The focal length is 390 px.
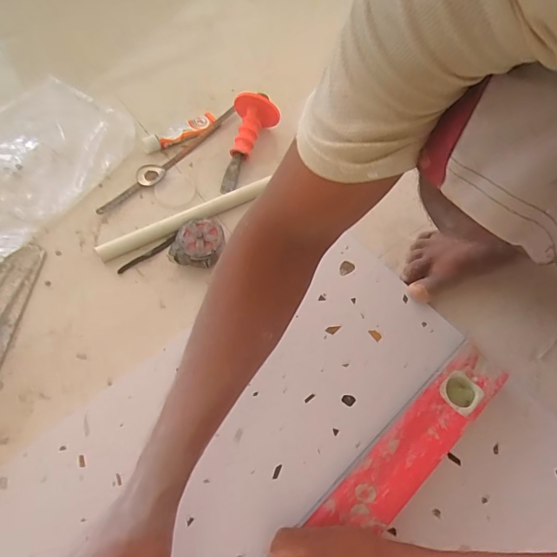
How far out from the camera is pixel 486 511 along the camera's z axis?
41.6cm

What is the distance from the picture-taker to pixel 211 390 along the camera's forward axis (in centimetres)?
31.7

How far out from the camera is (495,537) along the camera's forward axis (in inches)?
15.87

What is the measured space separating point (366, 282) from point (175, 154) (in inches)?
14.67

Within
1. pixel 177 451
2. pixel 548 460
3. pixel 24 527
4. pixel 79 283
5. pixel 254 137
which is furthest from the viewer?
pixel 254 137

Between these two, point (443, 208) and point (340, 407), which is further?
point (340, 407)

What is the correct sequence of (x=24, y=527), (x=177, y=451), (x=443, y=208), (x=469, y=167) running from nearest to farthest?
1. (x=469, y=167)
2. (x=443, y=208)
3. (x=177, y=451)
4. (x=24, y=527)

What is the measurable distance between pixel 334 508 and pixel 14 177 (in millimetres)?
623

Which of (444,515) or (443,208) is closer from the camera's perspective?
(443,208)

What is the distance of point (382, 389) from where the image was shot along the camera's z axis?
0.470 metres

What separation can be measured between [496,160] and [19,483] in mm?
508

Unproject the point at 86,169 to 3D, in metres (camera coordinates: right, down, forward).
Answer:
(-0.292, -0.166, 0.596)

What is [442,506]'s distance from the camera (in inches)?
16.44

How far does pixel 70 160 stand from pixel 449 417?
643 millimetres

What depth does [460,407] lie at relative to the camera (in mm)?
440

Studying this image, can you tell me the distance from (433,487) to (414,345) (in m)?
0.158

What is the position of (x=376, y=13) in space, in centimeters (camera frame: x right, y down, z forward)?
(4.8, -13.0, 18.9)

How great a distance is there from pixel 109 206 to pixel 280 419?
0.386 metres

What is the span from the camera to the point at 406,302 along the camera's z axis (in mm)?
528

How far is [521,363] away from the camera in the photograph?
0.502 metres

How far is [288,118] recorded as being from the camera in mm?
666

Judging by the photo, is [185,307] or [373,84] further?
[185,307]

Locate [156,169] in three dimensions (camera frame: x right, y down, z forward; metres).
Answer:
(-0.192, -0.171, 0.613)
